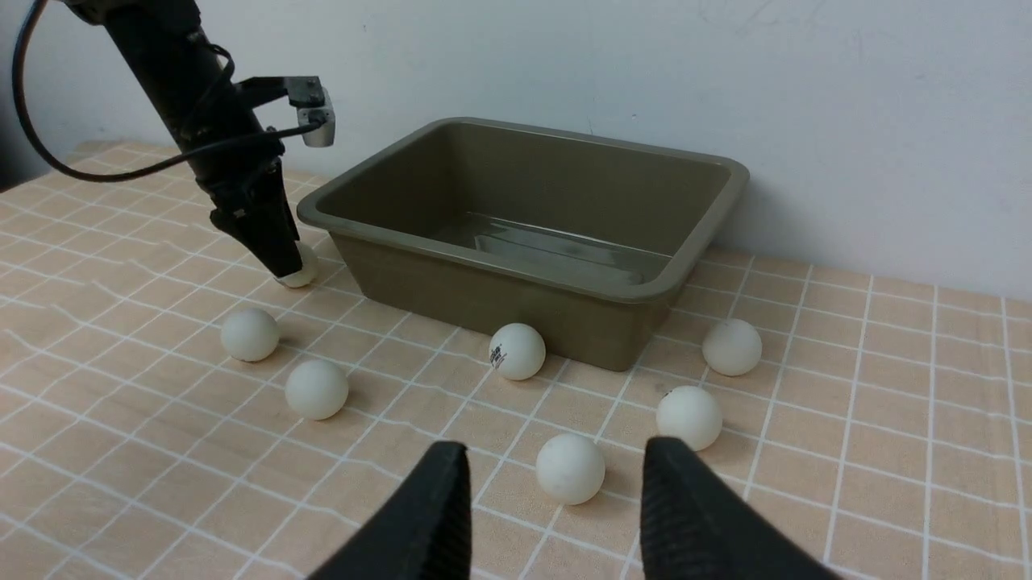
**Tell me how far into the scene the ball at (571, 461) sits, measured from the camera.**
41.3 cm

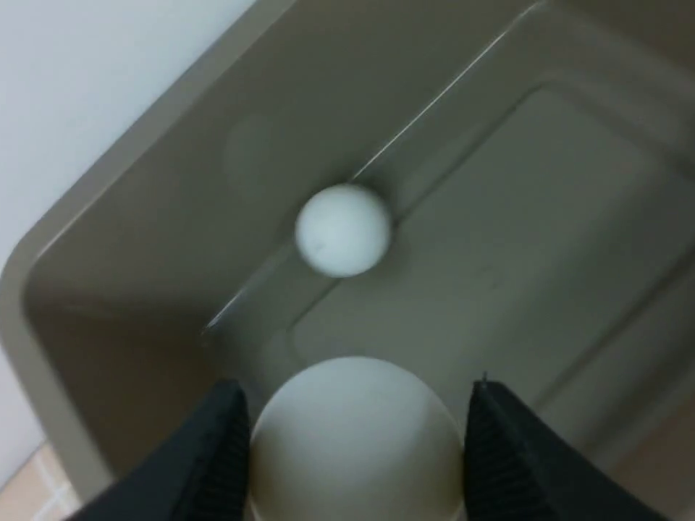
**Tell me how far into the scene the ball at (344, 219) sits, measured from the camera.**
27.4 cm

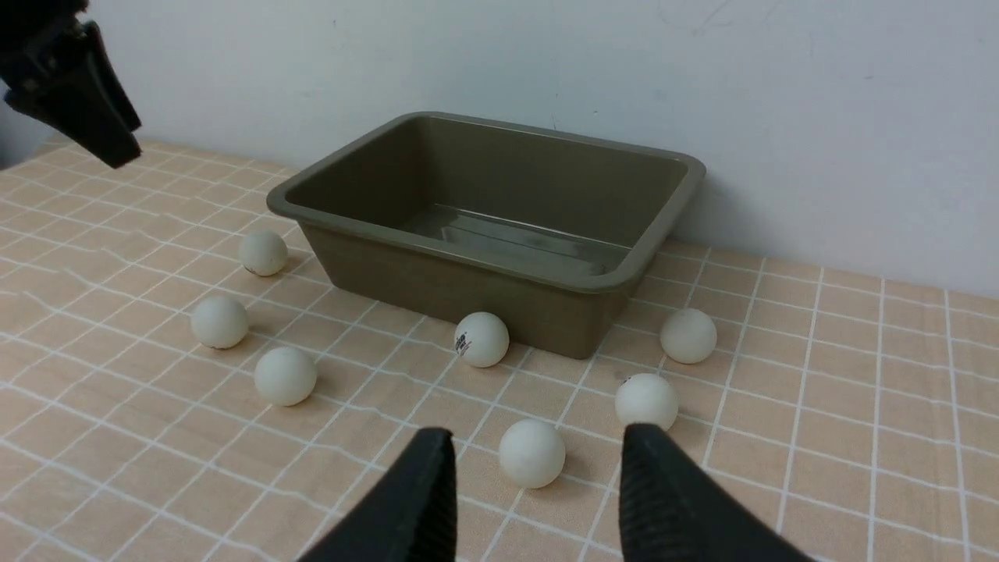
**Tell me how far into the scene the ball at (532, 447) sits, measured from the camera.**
41.3 cm

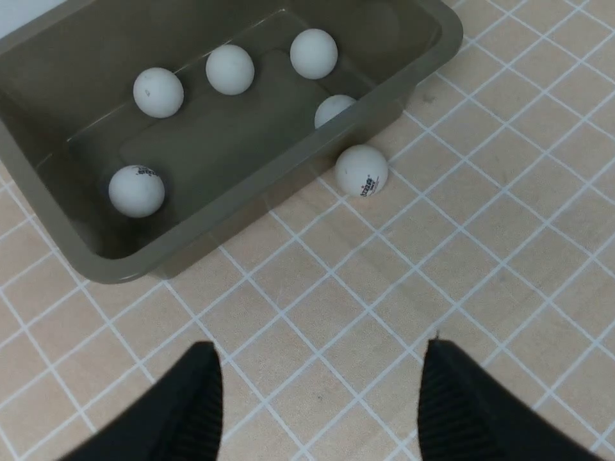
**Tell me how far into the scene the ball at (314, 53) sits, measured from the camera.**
47.9 cm

